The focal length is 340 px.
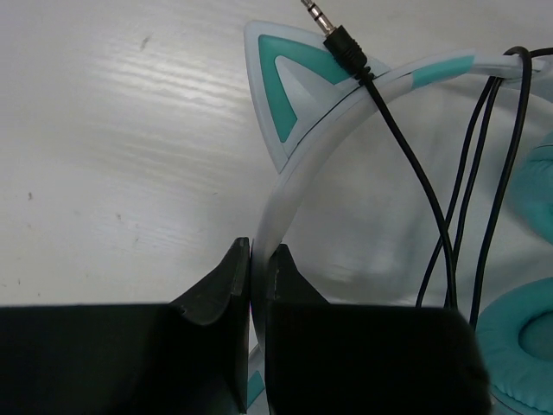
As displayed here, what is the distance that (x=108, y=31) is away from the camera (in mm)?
173

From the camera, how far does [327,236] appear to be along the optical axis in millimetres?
206

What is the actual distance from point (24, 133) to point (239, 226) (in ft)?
0.425

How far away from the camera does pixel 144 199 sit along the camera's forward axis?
19.7 centimetres

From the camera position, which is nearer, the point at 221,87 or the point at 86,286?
the point at 221,87

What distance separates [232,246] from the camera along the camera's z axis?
129mm

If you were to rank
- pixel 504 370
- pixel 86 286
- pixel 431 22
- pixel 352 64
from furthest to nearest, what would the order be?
pixel 86 286 → pixel 431 22 → pixel 504 370 → pixel 352 64

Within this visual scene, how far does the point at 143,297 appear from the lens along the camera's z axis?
0.214 metres

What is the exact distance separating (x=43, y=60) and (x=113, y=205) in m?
0.083

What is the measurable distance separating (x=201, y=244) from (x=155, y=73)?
99 millimetres

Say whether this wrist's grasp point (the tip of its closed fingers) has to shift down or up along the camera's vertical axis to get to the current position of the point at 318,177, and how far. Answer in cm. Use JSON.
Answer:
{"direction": "up", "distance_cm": 3.6}

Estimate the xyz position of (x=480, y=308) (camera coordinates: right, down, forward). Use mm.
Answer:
(135, 64, 221)

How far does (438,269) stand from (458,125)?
0.289 ft

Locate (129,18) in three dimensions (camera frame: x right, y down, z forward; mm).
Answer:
(-75, -98, 172)

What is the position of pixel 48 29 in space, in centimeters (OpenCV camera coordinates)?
(-11.7, -9.3, 17.2)

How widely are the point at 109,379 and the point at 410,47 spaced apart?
20.0cm

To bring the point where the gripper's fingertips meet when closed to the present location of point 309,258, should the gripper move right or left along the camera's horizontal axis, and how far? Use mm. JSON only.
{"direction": "right", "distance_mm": 27}

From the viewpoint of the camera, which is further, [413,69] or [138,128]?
[138,128]

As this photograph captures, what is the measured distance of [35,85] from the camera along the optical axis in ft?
0.588

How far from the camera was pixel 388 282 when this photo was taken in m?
0.215

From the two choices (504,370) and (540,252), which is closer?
(504,370)

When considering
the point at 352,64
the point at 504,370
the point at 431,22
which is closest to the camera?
the point at 352,64

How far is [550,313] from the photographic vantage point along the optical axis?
15.6cm

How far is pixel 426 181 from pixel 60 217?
211 millimetres

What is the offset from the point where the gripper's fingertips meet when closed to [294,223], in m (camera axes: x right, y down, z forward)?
(0.017, -0.009, 0.054)

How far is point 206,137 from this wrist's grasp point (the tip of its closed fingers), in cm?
7.7

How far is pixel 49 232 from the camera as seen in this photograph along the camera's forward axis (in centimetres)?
20.1
